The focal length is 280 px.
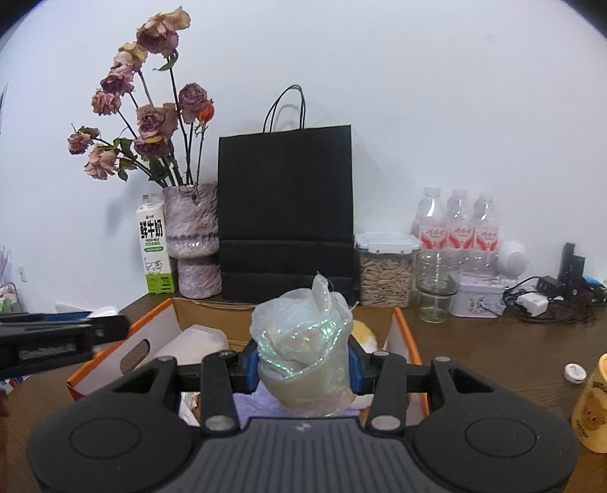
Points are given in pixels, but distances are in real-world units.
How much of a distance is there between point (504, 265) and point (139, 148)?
0.746 m

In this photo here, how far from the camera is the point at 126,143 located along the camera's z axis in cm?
47.7

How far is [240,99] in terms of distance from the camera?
53.9cm

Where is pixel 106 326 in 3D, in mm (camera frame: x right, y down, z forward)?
(-118, 31, 136)

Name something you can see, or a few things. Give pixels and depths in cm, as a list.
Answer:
- bench [474, 353]: 35.2 cm

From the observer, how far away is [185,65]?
524 mm

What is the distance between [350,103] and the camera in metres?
0.505

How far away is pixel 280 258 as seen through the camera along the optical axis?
0.517m

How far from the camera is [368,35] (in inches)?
17.24

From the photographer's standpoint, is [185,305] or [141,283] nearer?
[185,305]

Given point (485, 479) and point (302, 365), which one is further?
point (302, 365)

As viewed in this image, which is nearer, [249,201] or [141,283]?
[249,201]

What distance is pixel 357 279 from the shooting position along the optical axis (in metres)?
0.521

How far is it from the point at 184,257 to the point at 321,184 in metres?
0.308

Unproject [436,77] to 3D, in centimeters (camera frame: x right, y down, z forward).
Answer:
(28.0, -41.9, 44.4)

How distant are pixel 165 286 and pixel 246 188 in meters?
0.312

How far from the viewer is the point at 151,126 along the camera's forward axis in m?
0.380

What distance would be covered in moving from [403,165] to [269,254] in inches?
12.85
